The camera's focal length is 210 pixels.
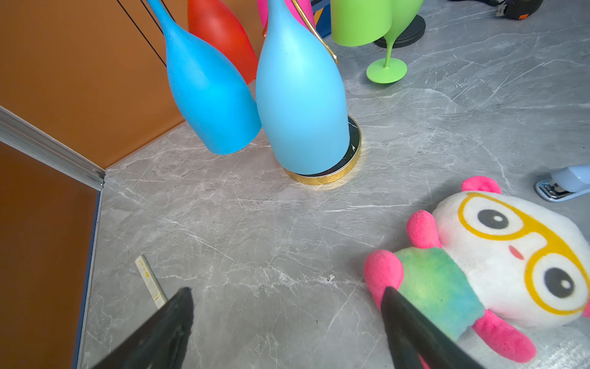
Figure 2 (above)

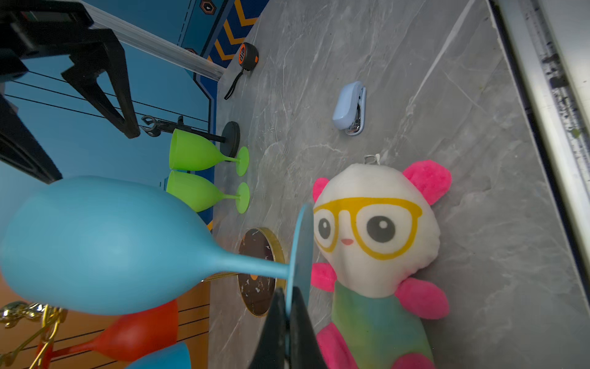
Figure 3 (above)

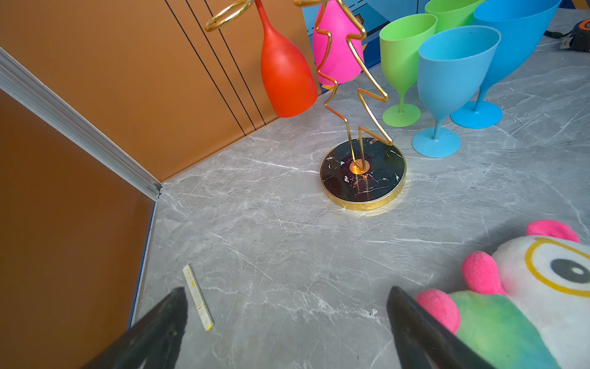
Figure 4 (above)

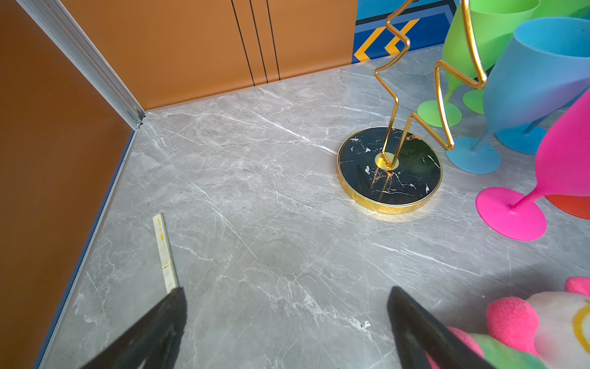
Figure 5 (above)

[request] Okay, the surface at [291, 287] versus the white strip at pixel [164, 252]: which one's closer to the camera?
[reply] Looking at the surface at [291, 287] and the white strip at pixel [164, 252], the camera sits closer to the surface at [291, 287].
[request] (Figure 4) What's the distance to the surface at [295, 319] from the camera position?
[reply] From where the picture was taken, the surface at [295, 319] is about 29.8 cm away.
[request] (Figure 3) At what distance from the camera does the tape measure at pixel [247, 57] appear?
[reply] The tape measure at pixel [247, 57] appears at a camera distance of 52.2 cm.
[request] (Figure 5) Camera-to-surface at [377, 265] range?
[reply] The distance from the camera to the surface at [377, 265] comes out to 26.9 cm.
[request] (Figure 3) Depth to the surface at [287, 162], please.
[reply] The camera is separated from the surface at [287, 162] by 39.6 cm.
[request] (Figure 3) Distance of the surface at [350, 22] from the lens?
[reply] The distance from the camera to the surface at [350, 22] is 31.0 cm.
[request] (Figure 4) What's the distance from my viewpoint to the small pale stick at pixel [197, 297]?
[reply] The camera is separated from the small pale stick at pixel [197, 297] by 36.4 cm.
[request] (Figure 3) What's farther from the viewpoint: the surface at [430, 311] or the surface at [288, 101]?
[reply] Depth comparison of the surface at [430, 311] and the surface at [288, 101]: the farther is the surface at [288, 101].
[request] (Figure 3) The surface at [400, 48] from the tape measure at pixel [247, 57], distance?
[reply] The actual distance between the surface at [400, 48] and the tape measure at pixel [247, 57] is close to 39.0 cm.
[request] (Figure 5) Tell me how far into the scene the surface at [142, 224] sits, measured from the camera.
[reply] The range from the camera to the surface at [142, 224] is 35.5 cm.
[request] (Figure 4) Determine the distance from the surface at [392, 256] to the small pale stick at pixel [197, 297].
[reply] Between the surface at [392, 256] and the small pale stick at pixel [197, 297], the distance is 33.1 cm.
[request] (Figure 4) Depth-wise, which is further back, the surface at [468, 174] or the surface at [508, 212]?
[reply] Comparing the surface at [468, 174] with the surface at [508, 212], the object at greater depth is the surface at [468, 174].
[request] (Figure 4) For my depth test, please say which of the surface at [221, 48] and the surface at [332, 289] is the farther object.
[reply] As for the surface at [221, 48] and the surface at [332, 289], the farther away is the surface at [221, 48].
